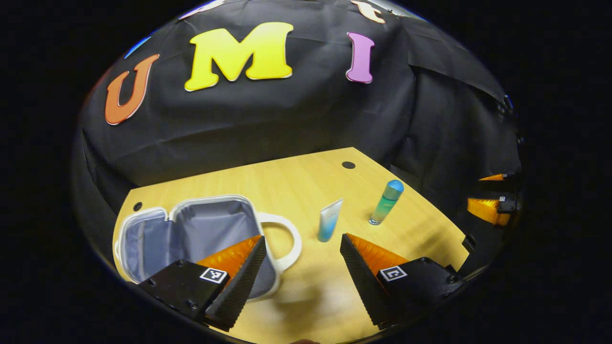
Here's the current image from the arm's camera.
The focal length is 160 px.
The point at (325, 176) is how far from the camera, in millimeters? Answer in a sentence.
From the viewpoint of this photo, the point at (325, 176) is 479 mm away.
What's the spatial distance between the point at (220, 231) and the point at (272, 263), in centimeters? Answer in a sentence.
The vector from the point at (220, 231) to the point at (272, 263) has a length of 16.1 cm.
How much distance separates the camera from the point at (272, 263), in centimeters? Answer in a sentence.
The z-distance from the camera to the point at (272, 263) is 20.3 cm.
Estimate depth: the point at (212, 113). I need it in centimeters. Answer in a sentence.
The depth of the point at (212, 113) is 35.7 cm.
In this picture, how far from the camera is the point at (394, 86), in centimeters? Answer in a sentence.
From the lens, the point at (394, 86) is about 50.0 cm away.
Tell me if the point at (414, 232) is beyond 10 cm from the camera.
yes
